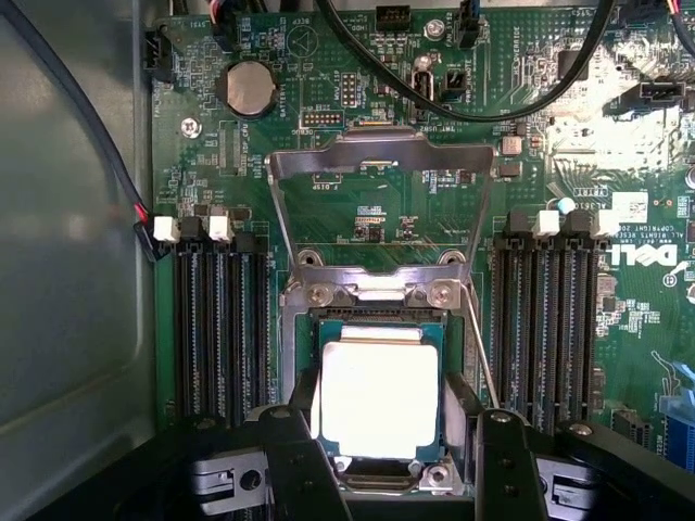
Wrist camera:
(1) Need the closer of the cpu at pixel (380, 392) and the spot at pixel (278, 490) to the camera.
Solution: spot at pixel (278, 490)
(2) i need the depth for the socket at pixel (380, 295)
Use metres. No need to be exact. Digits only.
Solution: 0.16
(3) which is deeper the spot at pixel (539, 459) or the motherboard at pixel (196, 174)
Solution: motherboard at pixel (196, 174)
